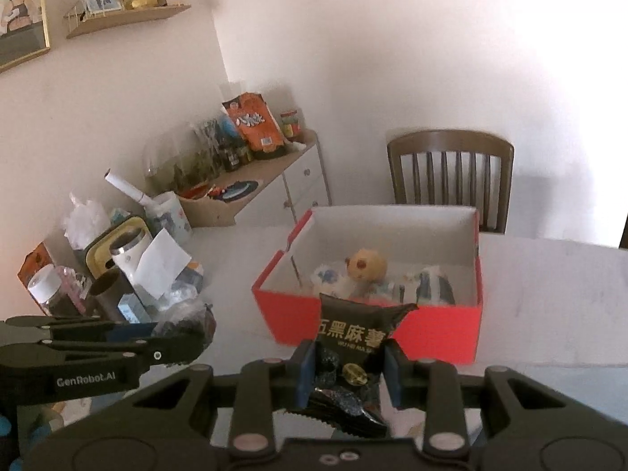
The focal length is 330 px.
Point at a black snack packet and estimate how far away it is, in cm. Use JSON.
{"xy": [353, 331], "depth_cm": 14.4}
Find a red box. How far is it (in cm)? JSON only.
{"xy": [415, 236], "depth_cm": 53.0}
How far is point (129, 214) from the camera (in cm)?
64.8
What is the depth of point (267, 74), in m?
1.12
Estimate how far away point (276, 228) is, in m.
0.75
